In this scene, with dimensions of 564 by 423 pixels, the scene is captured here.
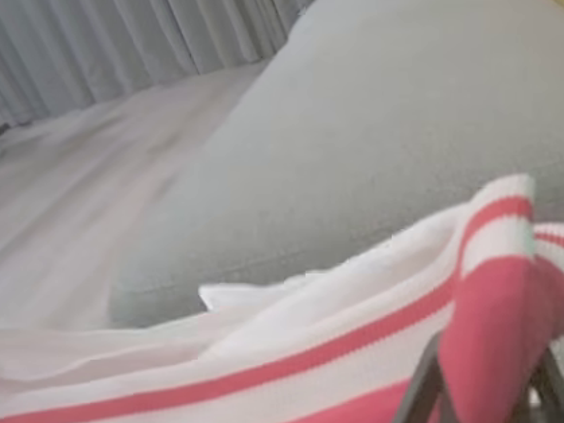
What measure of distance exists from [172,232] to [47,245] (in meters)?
1.47

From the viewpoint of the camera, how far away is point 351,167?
599 mm

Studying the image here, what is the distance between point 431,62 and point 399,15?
376 mm

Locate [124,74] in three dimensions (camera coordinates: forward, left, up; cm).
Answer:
(396.1, 77.9, 69.8)

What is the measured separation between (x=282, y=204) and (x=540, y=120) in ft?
0.77

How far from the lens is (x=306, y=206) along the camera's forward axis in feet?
1.89

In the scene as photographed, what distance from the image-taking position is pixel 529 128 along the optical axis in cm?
54.8

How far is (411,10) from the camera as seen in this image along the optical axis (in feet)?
3.78

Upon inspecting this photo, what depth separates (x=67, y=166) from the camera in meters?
2.83

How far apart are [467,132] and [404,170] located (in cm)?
6.9

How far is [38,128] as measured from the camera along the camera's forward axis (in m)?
3.91

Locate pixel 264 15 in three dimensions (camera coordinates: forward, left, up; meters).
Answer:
(3.722, 0.064, 0.997)

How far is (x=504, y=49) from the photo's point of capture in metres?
0.76

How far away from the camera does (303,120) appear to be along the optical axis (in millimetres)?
755

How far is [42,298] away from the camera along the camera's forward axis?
166.7cm

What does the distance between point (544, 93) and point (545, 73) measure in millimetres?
58

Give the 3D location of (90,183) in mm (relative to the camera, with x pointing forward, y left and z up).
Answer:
(2483, 603, 79)
